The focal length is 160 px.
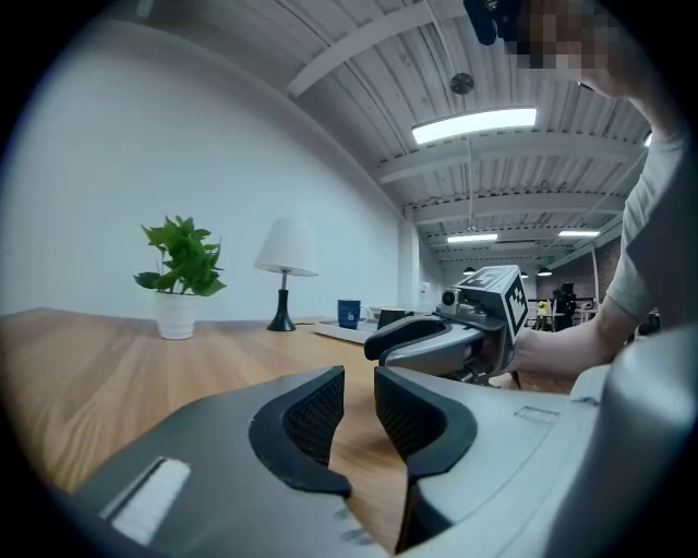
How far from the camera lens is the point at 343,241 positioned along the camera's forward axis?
5.961ft

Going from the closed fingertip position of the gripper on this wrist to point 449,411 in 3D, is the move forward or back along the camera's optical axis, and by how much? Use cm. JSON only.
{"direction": "back", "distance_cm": 6.4}

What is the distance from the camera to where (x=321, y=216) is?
1.557 meters

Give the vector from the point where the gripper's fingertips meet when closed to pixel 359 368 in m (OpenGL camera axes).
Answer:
(0.006, -0.099, -0.151)

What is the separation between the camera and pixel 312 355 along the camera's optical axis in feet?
1.012

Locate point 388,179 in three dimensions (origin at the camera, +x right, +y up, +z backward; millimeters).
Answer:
(578, 1546, -2258)

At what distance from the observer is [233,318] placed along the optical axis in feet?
3.102

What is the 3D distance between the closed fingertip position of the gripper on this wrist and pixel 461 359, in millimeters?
93

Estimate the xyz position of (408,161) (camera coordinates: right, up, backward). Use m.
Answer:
(0.813, 1.680, -1.971)

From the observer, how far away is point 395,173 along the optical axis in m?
2.116

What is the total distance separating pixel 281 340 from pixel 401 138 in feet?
8.450

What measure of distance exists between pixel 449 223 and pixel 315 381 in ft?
14.807

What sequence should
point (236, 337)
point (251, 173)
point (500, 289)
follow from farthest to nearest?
point (251, 173), point (236, 337), point (500, 289)

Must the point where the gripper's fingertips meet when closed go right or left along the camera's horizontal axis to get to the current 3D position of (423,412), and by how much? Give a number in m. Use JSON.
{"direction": "right", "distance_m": 0.023}

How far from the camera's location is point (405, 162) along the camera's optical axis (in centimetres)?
200.0

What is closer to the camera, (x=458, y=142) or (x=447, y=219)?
(x=458, y=142)

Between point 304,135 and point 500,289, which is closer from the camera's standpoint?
point 500,289

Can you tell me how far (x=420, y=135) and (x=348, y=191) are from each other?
3.348ft

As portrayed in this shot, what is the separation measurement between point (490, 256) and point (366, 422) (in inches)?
213.31

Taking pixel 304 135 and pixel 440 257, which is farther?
pixel 440 257

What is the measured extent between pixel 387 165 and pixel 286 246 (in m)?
2.472

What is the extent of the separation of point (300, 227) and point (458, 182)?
3.154m

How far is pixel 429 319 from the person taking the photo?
0.184 m

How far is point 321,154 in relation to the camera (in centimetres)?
152.0

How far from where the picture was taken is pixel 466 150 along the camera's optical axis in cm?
148.5

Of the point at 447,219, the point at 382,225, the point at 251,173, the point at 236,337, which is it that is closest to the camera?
the point at 236,337

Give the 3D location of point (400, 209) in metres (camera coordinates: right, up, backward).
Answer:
(1.002, 1.417, -3.091)
